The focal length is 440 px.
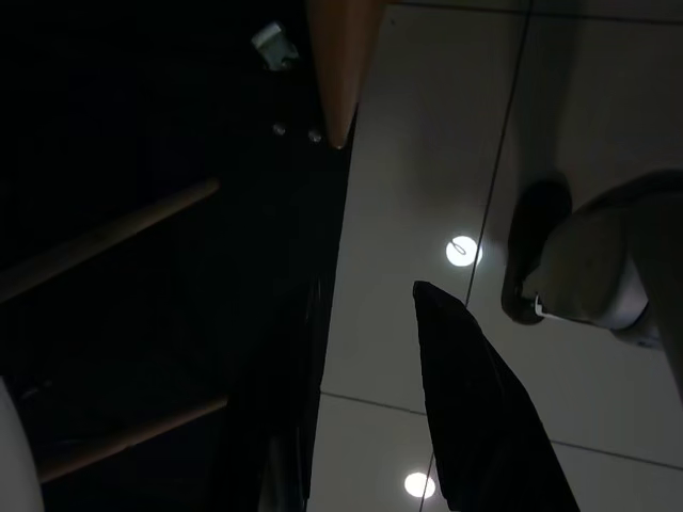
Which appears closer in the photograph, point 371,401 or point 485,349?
point 485,349

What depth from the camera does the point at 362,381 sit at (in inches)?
26.48

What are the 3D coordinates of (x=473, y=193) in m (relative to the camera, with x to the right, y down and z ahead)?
(0.170, -0.082, 0.583)

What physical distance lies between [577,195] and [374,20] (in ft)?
1.399

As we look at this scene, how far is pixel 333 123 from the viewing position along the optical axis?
0.479 m

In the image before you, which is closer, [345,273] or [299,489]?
[299,489]

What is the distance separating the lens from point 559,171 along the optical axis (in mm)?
564

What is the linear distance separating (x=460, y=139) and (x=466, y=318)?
20.54 inches

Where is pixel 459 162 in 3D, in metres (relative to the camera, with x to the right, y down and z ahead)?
(0.150, -0.122, 0.577)

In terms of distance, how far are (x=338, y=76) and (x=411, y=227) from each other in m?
0.315

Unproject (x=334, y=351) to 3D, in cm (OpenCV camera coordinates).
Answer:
(-1.8, 14.9, 66.8)

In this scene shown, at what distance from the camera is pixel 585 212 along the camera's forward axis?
29.6cm

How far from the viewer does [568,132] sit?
0.553 metres

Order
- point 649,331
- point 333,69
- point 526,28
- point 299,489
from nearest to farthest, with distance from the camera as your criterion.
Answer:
point 299,489 → point 649,331 → point 333,69 → point 526,28

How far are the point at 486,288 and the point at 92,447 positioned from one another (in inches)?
21.72

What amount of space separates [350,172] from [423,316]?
0.514m

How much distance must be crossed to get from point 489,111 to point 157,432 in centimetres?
63.4

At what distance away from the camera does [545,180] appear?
569 mm

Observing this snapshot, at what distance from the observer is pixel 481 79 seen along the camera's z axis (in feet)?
1.811

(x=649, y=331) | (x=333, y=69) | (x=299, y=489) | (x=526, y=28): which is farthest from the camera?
(x=526, y=28)

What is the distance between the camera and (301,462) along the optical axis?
73mm

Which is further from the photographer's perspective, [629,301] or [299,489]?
[629,301]

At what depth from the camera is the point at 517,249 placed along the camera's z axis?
0.590 m
